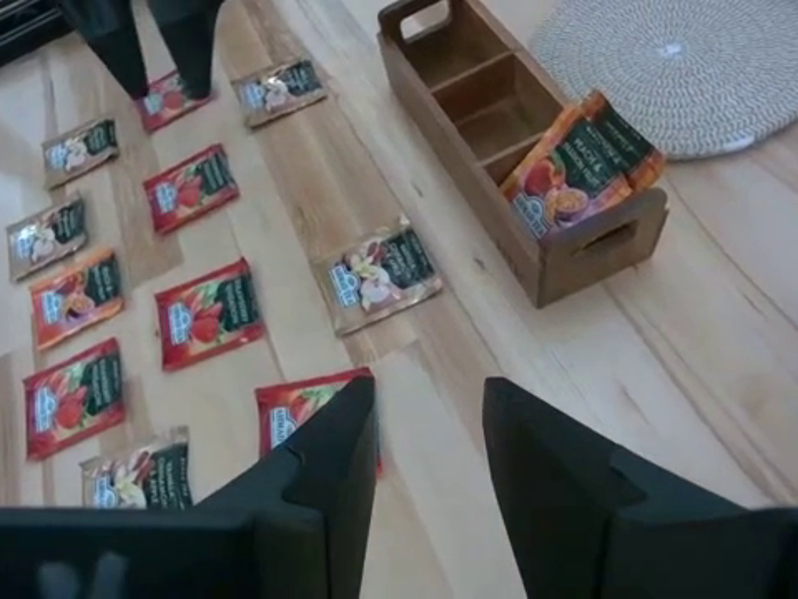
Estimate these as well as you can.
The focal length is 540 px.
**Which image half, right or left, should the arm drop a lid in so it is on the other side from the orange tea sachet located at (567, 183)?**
Left.

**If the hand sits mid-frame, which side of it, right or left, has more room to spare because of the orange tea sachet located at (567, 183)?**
Left.

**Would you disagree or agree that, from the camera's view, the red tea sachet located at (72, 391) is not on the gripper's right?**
Agree.

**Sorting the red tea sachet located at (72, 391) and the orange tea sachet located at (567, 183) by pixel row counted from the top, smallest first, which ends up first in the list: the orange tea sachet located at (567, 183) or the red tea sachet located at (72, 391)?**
The orange tea sachet.

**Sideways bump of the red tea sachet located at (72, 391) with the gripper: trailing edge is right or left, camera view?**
Right.

